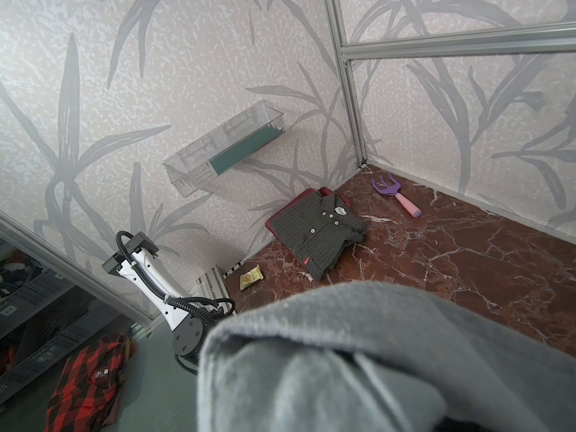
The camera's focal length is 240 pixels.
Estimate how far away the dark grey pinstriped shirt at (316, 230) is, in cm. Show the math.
Physical size ≈ 23.5 cm
Edges: (292, 253), (345, 204)
Apparent size = √((345 − 292)² + (253 − 204)²) = 72 px
Distance from the camera = focal length × physical size / apparent size = 240 × 23.5 / 72 = 78.3 cm
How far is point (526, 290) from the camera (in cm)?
50.0
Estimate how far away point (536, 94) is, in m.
0.468
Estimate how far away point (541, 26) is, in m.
0.402
